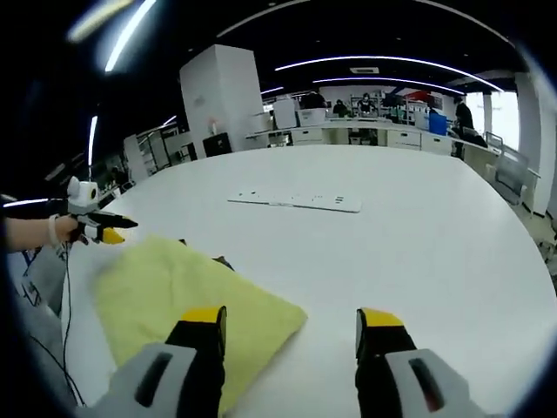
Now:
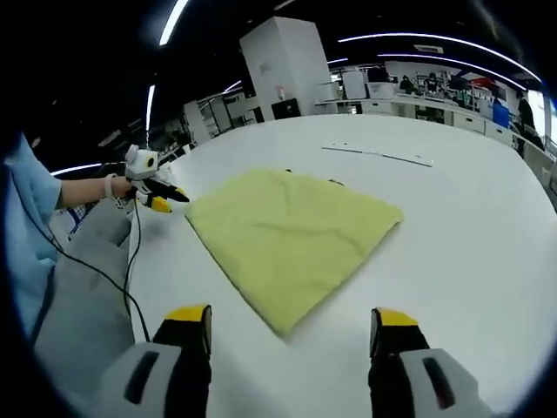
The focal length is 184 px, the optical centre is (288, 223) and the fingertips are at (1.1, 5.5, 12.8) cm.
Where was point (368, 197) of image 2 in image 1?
[258, 287]
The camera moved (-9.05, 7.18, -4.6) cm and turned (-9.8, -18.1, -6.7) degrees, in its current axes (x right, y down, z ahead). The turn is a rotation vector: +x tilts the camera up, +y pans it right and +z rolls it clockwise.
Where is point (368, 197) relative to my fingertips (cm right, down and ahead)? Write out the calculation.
In image 1: (258, 287)
Lens distortion: too large to triangulate
Estimated depth ≈ 23.9 cm
Right of the camera ≈ 11.2 cm
Down from the camera ≈ -3.7 cm
Offset = (right, down, depth) - fingertips = (11.2, -3.7, 23.9) - (1.1, 5.5, 12.8) = (10.1, -9.2, 11.1) cm
Would closing now pinch that exact spot? no
